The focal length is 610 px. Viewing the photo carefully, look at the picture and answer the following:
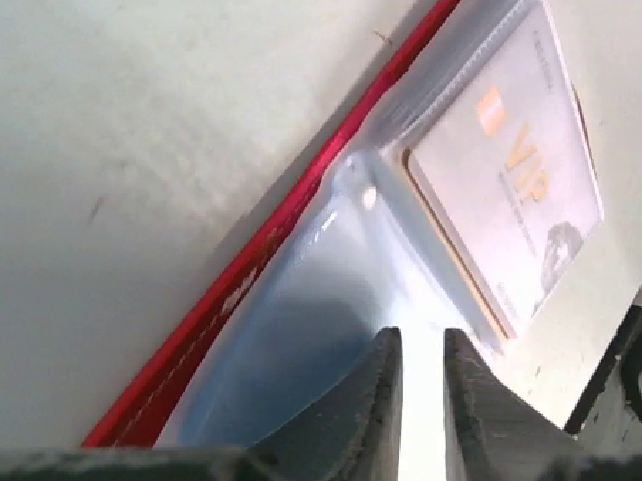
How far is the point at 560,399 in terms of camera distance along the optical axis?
0.832ft

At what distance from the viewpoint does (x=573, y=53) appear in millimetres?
189

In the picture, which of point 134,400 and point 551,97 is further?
point 551,97

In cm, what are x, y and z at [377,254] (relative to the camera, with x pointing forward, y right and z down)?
(14.5, 1.4, 0.3)

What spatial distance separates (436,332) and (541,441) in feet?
0.320

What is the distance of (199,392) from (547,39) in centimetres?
11.5

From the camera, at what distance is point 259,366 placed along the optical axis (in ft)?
0.424

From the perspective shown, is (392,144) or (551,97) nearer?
(392,144)

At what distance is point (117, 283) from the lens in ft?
0.362

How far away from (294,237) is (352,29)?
0.147 feet

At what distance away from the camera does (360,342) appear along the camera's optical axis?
5.88 inches

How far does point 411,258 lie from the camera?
15.4 cm

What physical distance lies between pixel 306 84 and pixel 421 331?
76mm

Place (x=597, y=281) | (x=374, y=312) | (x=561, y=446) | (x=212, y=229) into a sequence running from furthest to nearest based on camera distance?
(x=597, y=281) → (x=374, y=312) → (x=212, y=229) → (x=561, y=446)

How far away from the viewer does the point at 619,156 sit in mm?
232

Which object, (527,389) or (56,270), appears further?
(527,389)

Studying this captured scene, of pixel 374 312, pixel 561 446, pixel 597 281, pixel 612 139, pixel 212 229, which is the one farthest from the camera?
pixel 597 281

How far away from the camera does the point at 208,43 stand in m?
0.110

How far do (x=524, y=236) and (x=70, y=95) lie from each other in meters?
0.118

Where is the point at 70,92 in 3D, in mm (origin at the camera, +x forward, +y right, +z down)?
(98, -36, -22)

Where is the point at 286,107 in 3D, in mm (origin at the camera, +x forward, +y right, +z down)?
(123, -6, -26)

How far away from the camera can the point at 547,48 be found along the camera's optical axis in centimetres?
14.8

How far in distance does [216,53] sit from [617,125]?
0.571 feet
